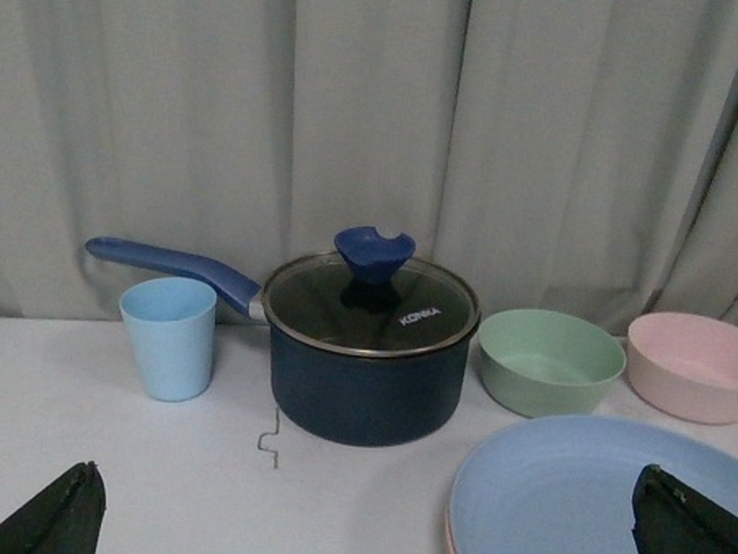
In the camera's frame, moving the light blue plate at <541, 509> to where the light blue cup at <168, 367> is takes 0.266 m left, 0.090 m up and 0.089 m forward.
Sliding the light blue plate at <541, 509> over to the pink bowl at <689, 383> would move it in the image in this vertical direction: up.
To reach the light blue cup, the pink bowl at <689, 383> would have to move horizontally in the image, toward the left.
